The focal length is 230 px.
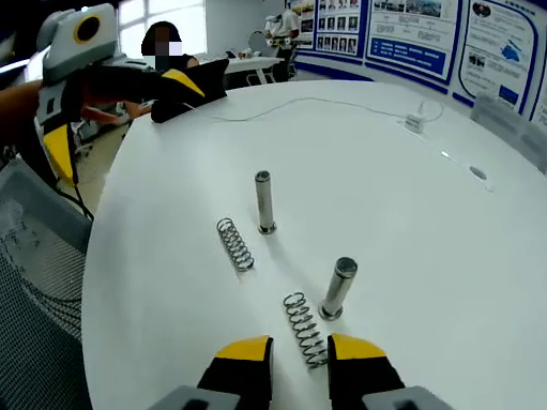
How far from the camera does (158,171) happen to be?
30.3 cm

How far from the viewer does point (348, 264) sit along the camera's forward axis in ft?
0.337

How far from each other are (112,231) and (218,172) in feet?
0.501

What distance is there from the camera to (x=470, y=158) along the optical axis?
1.063ft

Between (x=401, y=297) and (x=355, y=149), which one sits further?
(x=355, y=149)

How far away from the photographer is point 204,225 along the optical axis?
0.213 m

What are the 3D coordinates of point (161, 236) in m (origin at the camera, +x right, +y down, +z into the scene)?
(-0.113, 0.028, 0.205)

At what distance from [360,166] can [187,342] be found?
10.79 inches

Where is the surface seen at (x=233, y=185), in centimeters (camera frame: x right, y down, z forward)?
(-4.6, -2.3, 25.9)

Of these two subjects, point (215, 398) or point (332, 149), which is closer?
point (215, 398)

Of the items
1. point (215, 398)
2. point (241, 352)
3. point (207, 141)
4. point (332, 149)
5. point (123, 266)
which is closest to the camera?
point (215, 398)

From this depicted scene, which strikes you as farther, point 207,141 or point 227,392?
point 207,141

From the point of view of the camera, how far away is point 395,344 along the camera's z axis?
0.374 ft

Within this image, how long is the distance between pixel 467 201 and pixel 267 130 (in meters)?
0.336

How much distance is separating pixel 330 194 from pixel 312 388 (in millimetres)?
187

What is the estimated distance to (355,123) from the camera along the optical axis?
1.327 ft

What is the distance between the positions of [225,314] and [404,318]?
13.0cm

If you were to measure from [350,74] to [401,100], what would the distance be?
2.549 m

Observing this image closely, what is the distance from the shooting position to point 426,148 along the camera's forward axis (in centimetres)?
33.8

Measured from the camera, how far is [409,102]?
624 millimetres

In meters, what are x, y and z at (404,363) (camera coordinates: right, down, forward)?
(0.084, 0.103, 0.102)

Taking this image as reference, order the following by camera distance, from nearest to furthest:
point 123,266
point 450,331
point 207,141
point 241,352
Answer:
point 241,352
point 450,331
point 123,266
point 207,141

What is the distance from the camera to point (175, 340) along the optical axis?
0.416ft
